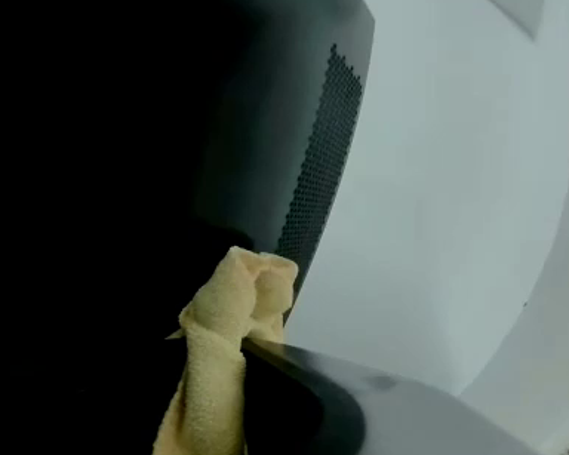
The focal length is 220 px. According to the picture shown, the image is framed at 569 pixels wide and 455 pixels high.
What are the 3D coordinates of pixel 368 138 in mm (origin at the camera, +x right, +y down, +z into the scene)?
(173, -175, 444)

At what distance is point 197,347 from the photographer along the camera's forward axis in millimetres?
79

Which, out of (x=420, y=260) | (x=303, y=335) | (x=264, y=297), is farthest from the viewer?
(x=303, y=335)

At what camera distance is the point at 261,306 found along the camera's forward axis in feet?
0.36

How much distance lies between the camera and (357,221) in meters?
0.46

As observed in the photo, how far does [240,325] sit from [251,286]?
1.8cm

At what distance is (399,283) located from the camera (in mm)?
415

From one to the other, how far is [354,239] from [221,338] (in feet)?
1.37

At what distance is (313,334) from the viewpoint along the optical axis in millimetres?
504

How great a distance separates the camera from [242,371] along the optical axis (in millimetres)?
84

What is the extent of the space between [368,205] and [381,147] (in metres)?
0.12

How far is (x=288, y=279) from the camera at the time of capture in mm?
117

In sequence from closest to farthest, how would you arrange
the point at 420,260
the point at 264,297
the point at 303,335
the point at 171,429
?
the point at 171,429
the point at 264,297
the point at 420,260
the point at 303,335

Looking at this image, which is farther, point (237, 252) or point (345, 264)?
point (345, 264)

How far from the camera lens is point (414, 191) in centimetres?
40.8

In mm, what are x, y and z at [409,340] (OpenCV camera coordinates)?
(246, 204, 395)

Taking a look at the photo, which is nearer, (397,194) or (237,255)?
(237,255)

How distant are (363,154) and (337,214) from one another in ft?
0.43

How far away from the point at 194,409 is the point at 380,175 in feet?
1.51

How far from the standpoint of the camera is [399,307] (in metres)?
0.41

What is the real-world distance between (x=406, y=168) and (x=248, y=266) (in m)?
0.41

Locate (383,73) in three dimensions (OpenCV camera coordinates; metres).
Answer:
(0.220, -0.309, 0.417)

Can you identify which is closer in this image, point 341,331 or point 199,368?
point 199,368
